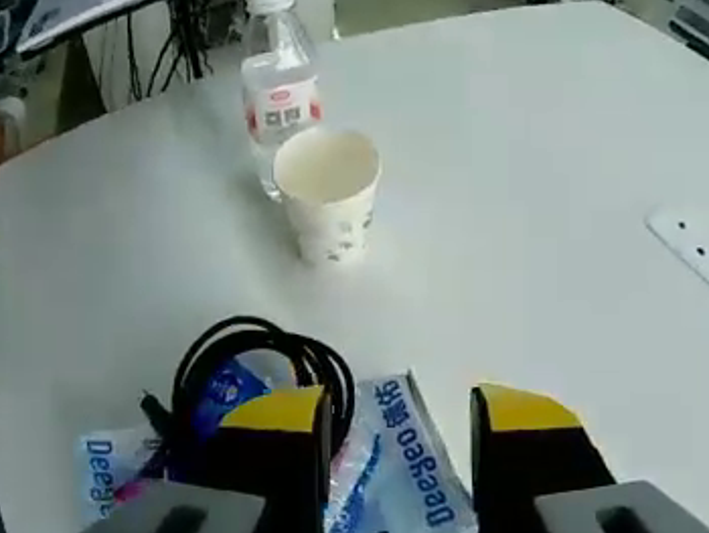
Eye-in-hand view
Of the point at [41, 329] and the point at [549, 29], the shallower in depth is the point at [41, 329].
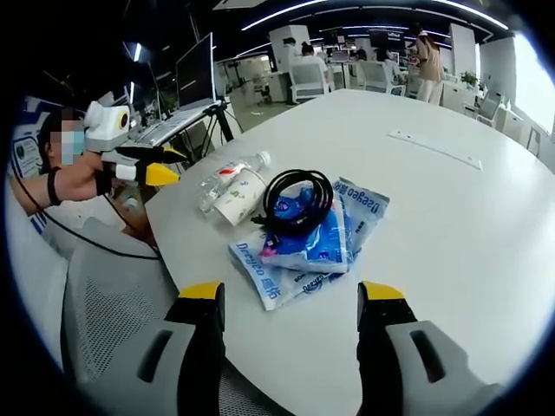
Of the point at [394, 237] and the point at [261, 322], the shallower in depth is the point at [261, 322].
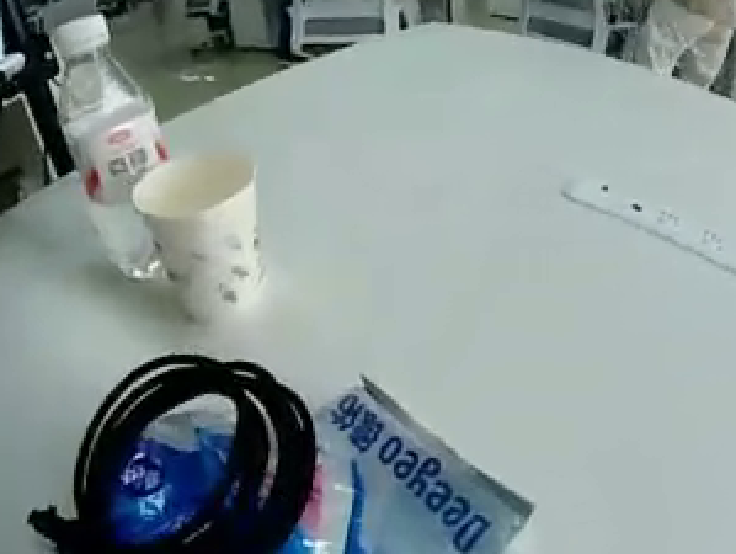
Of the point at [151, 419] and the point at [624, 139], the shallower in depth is the point at [151, 419].
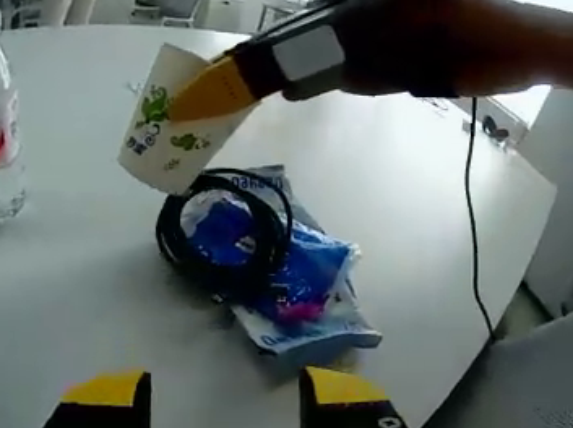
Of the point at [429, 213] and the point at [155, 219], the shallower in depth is the point at [155, 219].
